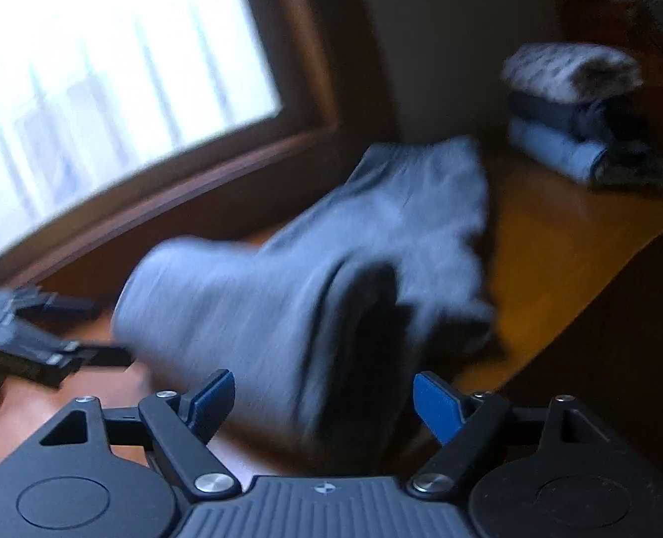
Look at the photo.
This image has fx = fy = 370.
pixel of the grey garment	[280, 298]
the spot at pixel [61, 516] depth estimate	3.7 centimeters
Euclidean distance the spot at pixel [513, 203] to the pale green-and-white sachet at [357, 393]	Not found
